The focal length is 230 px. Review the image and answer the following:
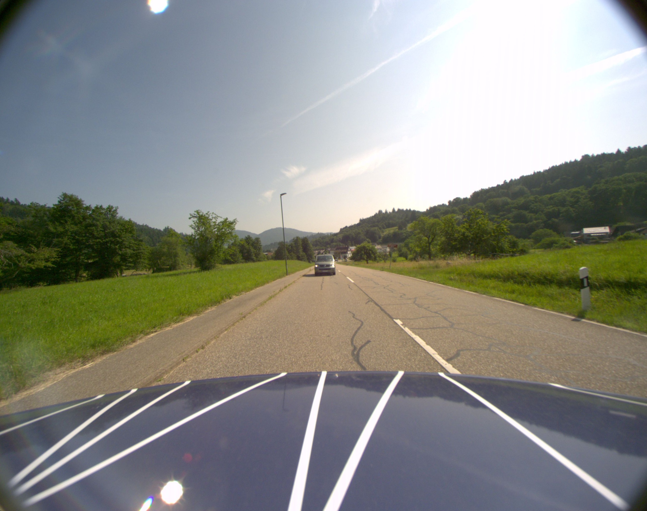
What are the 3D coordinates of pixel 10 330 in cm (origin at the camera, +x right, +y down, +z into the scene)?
(-803, 185, 581)

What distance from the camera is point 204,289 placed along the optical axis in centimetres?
1140

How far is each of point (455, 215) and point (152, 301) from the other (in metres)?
48.2

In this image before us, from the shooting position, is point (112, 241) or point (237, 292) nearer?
point (237, 292)

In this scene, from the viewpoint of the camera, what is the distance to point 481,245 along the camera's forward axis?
36501mm

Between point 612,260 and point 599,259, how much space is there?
41.2 inches

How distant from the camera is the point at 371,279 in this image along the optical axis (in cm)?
1563

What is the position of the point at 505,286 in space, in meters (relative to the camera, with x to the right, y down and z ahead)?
(7.24, 1.12, 9.11)

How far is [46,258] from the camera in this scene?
81.3 ft

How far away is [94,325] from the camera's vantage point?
5.61 meters

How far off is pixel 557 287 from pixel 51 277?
6415 cm

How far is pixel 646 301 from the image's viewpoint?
17.1 ft

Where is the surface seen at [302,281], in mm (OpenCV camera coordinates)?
(-1607, 1709, 16788)

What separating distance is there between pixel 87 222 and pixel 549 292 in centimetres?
6636

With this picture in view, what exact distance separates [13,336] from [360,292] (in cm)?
976

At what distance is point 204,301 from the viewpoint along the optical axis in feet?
27.5

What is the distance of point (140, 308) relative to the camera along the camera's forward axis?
24.5ft

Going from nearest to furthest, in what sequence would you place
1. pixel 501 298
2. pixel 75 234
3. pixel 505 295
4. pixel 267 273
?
pixel 501 298
pixel 505 295
pixel 267 273
pixel 75 234

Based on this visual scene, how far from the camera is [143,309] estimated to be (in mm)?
7140

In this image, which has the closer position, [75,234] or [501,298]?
[501,298]

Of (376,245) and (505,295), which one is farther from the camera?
(376,245)

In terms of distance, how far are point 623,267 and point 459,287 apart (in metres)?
4.56

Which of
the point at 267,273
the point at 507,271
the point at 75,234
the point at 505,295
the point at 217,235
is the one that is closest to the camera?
the point at 505,295
